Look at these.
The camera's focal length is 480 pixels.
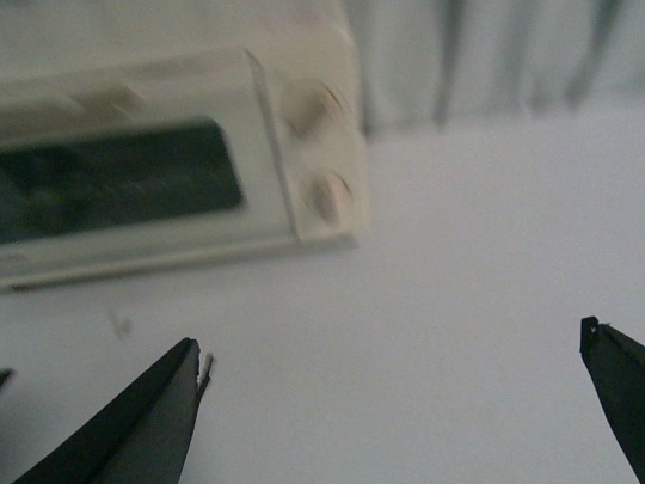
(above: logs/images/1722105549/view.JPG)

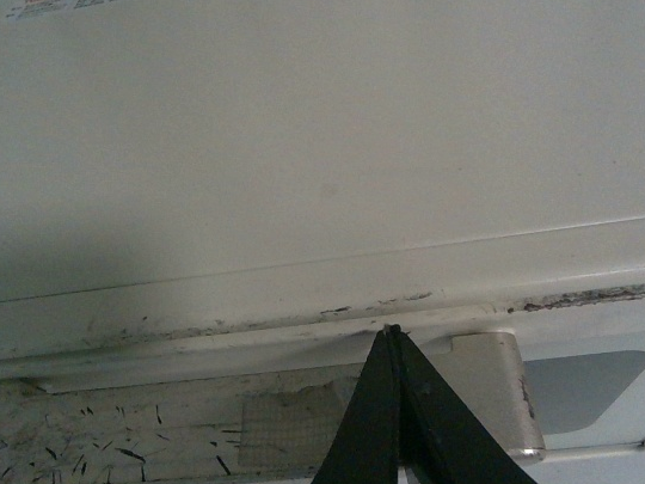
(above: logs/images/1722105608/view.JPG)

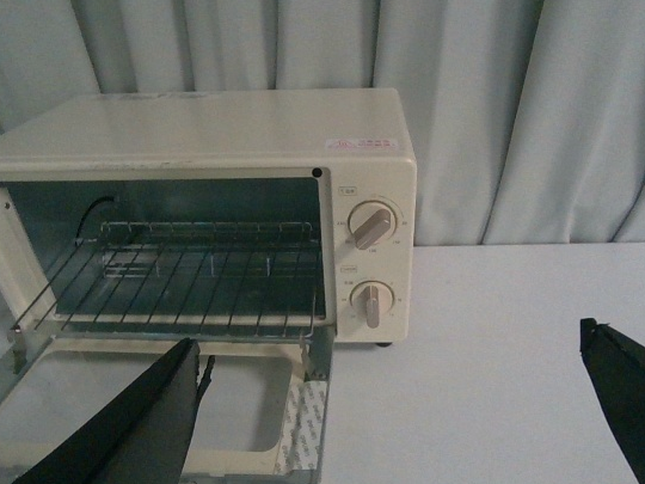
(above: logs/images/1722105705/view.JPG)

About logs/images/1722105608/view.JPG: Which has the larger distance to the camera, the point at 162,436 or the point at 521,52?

The point at 521,52.

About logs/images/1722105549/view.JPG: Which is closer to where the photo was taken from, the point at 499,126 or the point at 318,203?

The point at 318,203.

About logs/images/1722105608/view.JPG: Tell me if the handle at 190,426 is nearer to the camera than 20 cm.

Yes.

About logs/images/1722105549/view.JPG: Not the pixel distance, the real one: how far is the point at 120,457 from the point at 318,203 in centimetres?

29.8 cm.

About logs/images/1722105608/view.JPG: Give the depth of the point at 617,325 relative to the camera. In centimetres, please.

10.4 cm.

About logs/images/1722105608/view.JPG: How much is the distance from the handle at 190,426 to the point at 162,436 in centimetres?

0.6 cm.

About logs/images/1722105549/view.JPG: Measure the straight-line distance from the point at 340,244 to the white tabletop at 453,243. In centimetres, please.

9.5 cm.

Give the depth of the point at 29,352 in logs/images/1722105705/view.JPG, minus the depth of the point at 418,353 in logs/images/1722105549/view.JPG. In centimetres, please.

6.8 cm.

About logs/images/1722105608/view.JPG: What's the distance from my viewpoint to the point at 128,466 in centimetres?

10.0 cm.

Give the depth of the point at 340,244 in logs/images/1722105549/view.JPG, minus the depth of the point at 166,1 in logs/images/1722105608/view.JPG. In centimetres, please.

19.2 cm.

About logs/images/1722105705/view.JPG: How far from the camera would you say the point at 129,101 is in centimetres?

46.6 cm.

